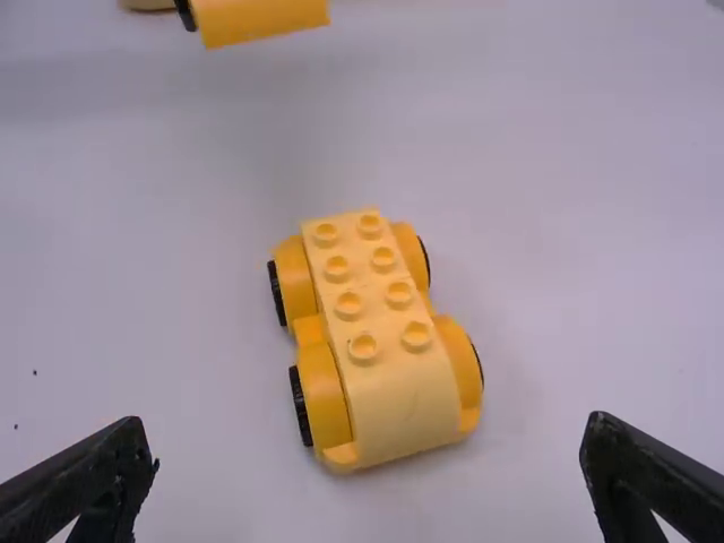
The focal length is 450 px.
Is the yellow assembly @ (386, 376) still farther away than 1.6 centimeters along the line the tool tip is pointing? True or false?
true
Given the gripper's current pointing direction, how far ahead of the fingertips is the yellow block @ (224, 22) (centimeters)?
5.2 centimeters
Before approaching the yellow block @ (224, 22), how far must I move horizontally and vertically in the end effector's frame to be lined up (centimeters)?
3.4 centimeters to the left, 8.2 centimeters up
